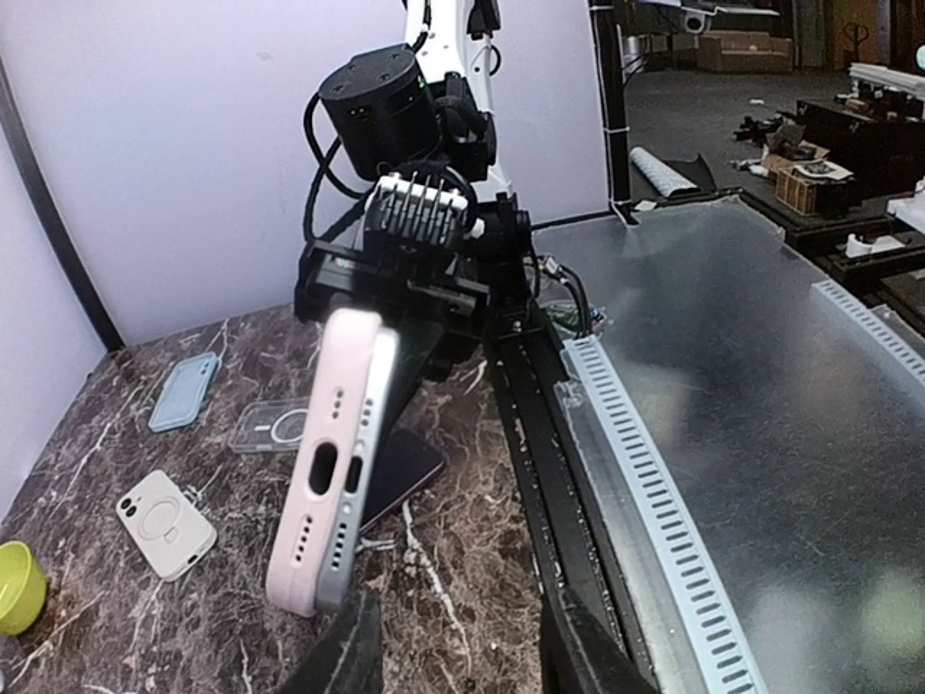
> Is the gap between the fingertips and the pink phone case near (351, 331) smaller than 3cm? Reply YES or NO.
NO
> Compute the lateral displacement of the metal sheet near (788, 433) from the center of the fingertips. [centimeters] Tell me briefly.
30.6cm to the right.
> What's the forward offset of the metal sheet near (788, 433) from the fingertips along the tool axis, in centimeters? Tell me briefly.
Still 25.5cm.
